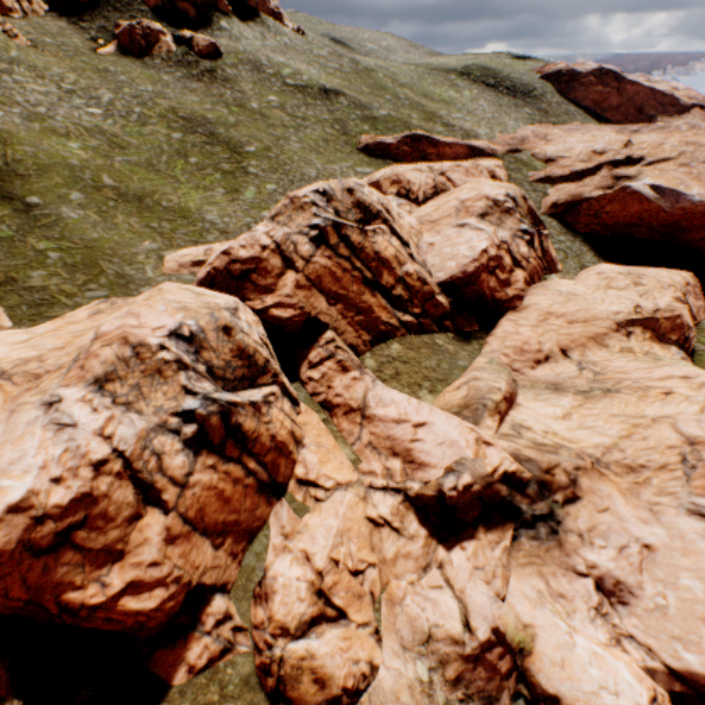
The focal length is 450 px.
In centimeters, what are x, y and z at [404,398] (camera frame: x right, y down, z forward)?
(293, 263, 2547)

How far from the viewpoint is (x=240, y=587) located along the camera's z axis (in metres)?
18.0

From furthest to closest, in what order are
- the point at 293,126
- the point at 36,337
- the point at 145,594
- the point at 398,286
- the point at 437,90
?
the point at 437,90 → the point at 293,126 → the point at 398,286 → the point at 36,337 → the point at 145,594

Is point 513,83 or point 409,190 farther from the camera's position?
point 513,83

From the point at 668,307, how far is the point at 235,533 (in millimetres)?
33396

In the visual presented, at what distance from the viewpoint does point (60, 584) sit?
13.8m

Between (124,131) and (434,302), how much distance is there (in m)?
34.1

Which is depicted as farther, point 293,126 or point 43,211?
point 293,126

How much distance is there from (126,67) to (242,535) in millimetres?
56799

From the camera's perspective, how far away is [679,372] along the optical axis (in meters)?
25.6

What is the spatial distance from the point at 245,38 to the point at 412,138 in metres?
30.8

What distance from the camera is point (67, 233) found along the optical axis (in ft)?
98.6

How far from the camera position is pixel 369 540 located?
778 inches

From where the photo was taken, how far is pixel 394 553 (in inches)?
785

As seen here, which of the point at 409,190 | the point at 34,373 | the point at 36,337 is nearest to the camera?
the point at 34,373

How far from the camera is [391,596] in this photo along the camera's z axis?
1866 cm

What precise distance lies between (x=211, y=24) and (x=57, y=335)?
58.6 metres

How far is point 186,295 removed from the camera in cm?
2234

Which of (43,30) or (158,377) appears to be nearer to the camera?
(158,377)

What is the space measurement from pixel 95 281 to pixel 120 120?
81.5 ft

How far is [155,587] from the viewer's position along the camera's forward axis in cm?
1504

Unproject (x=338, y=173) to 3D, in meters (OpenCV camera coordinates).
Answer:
(-1.46, -18.28, 46.00)

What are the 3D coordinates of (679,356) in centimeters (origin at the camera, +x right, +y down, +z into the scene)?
(2347, 31, 3240)
